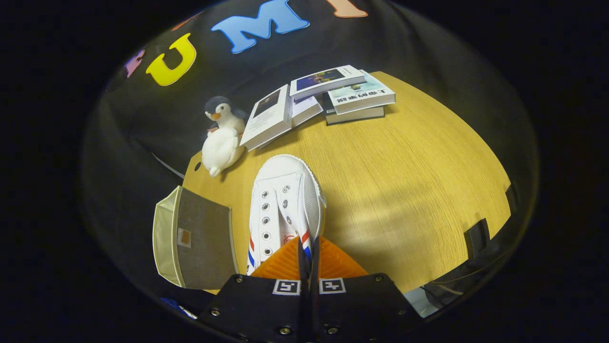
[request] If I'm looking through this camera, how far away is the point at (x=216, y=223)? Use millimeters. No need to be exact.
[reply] About 319 mm
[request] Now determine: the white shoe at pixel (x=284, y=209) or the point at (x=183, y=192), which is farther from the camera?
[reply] The point at (x=183, y=192)
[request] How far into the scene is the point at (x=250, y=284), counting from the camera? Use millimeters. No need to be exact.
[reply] About 62 mm
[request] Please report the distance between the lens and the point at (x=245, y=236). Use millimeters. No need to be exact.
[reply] About 342 mm
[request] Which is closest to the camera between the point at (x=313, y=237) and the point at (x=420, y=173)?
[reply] The point at (x=313, y=237)
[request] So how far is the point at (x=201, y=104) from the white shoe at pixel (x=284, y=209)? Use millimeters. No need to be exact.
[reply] About 800 mm
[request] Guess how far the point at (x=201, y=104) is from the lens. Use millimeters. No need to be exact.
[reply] About 558 mm
